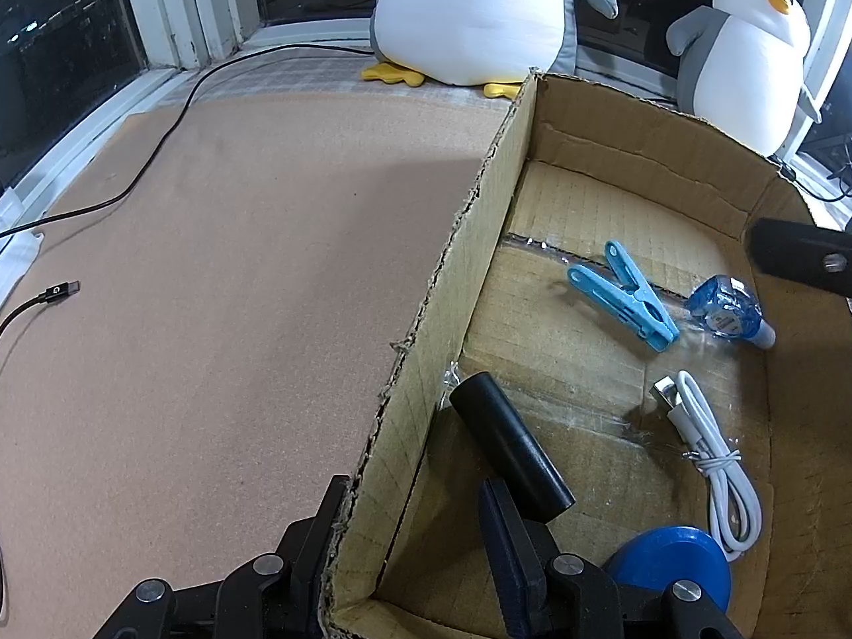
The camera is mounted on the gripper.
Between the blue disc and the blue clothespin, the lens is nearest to the blue disc.
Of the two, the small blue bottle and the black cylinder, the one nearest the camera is the black cylinder.
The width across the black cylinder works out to 0.6in.
